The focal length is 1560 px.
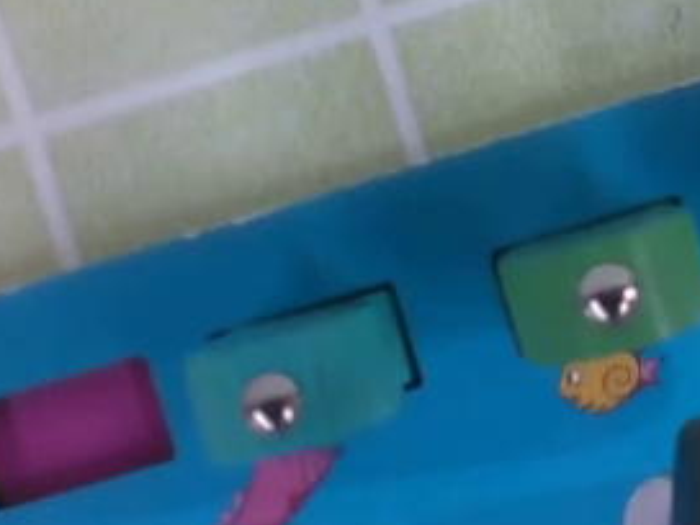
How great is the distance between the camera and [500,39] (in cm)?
20.1

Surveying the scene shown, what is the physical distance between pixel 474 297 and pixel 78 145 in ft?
0.191

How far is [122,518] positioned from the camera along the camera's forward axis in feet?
0.671

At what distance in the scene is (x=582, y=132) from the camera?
7.56 inches

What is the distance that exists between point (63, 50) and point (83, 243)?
26 mm

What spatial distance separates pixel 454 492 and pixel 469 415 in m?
0.010

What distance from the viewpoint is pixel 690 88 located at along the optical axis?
0.623 feet

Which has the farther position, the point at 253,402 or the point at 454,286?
the point at 454,286

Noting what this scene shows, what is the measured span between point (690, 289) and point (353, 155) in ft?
0.188

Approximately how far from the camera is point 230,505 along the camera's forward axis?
0.202m

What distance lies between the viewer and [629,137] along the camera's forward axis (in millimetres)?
191

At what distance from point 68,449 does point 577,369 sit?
6.6 cm

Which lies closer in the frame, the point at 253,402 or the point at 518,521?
the point at 253,402

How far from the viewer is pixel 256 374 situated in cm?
16.8

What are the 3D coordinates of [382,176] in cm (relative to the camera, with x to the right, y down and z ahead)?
(0.4, -1.1, 19.7)

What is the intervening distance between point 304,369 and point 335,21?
0.183ft

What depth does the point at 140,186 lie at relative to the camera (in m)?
0.211

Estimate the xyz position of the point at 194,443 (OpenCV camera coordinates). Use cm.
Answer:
(-2.0, 2.3, 20.2)

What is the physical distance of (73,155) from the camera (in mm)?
213

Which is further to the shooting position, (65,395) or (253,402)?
(65,395)

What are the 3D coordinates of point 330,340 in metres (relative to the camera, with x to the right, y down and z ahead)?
(-0.002, 0.009, 0.171)
